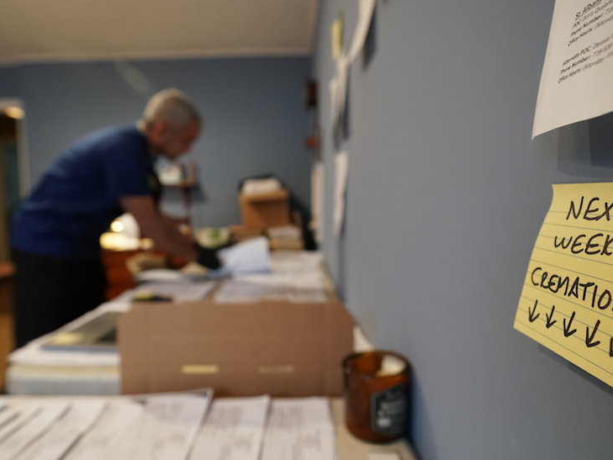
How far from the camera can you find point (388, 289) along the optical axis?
2.15ft

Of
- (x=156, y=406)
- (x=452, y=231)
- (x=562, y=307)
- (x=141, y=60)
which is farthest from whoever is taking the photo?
(x=141, y=60)

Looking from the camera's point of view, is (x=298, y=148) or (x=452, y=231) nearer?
(x=452, y=231)

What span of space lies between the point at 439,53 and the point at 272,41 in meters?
3.06

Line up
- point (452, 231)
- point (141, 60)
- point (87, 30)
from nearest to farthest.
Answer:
1. point (452, 231)
2. point (87, 30)
3. point (141, 60)

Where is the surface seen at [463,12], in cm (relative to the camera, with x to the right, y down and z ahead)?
(15, -21, 36)

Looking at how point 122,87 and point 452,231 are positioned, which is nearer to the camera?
point 452,231

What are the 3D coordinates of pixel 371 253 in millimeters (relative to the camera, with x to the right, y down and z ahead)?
(135, 49, 792)

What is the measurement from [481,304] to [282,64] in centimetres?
340

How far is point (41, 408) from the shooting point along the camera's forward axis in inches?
24.4

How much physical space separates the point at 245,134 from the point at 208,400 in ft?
9.79

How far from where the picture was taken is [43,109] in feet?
10.9

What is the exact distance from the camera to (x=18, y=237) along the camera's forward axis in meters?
1.39

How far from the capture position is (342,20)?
1.12m

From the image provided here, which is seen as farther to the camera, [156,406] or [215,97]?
[215,97]

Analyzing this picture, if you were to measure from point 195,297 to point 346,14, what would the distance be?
3.09 feet

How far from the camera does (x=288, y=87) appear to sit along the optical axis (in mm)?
3344

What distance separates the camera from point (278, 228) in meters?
2.81

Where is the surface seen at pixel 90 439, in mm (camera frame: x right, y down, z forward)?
(-318, 308, 544)

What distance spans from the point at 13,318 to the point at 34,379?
3.10ft

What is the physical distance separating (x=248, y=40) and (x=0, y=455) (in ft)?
10.5

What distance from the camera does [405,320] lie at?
1.85 ft

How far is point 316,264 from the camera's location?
1.86 meters
